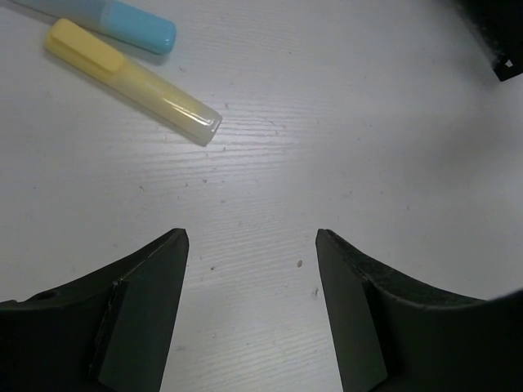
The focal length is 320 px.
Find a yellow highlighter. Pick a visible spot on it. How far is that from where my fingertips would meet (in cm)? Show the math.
Where the fingertips would meet: at (251, 235), depth ≈ 14.9 cm
Yellow highlighter: at (75, 45), depth ≈ 19.4 cm
Forward = object depth − fingertip depth = 19.4 − 14.9 = 4.5 cm
Right of the fingertips ≈ -11.0 cm
Down from the fingertips ≈ -11.2 cm
Distance = √(forward² + right² + down²) = √(4.5² + (-11.0)² + (-11.2)²) = 16.3 cm
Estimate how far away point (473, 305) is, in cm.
4.2
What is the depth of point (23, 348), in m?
0.053
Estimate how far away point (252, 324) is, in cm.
23.3
